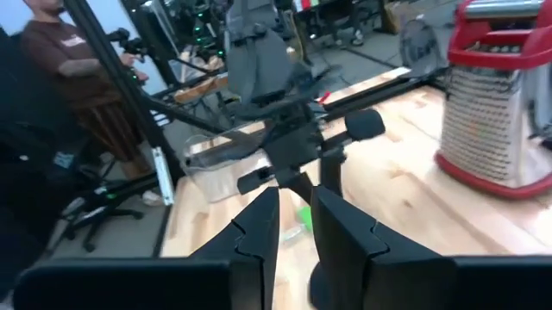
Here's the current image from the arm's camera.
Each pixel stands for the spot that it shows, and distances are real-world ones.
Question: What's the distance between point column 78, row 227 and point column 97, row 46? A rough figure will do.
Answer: About 239 cm apart.

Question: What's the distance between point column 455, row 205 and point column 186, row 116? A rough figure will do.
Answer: About 60 cm apart.

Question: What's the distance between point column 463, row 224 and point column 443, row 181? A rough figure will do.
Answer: About 9 cm apart.

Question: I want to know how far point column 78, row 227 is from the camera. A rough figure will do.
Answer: Point column 78, row 227 sits about 240 cm away.

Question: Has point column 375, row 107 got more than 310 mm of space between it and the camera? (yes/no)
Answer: yes

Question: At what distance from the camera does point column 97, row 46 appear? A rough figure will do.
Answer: I'd say 60 cm.

